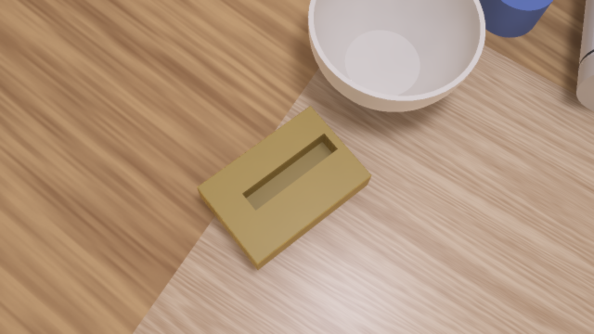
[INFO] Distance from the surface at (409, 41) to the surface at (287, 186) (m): 0.13 m
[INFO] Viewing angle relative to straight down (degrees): 20 deg
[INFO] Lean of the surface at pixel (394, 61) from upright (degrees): 90 deg
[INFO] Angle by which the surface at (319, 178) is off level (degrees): 0 deg
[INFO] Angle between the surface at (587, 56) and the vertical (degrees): 7 deg
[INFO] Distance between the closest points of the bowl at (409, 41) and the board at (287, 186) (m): 0.02 m
